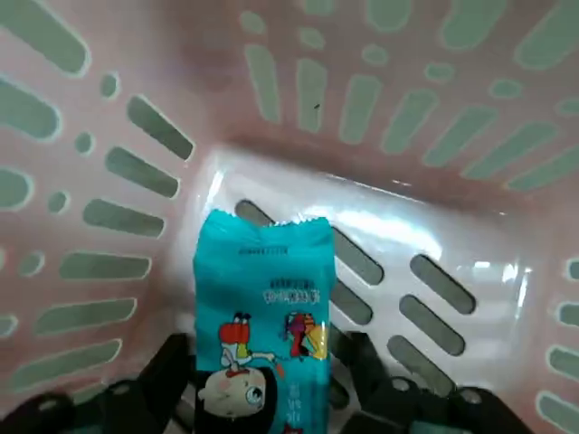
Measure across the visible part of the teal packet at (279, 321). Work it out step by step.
Real size ≈ 4.7 cm
Endpoints: (194, 321), (329, 321)
Apparent size = 329 − 194 = 135 px
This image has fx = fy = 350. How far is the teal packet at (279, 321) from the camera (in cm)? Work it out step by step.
Depth = focal length × real size ÷ apparent size = 350 × 4.7 ÷ 135 = 12.2 cm
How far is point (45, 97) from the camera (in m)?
0.076
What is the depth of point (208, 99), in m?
0.131
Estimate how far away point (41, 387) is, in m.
0.102
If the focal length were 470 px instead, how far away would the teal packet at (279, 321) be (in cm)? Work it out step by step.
Depth = focal length × real size ÷ apparent size = 470 × 4.7 ÷ 135 = 16.4 cm
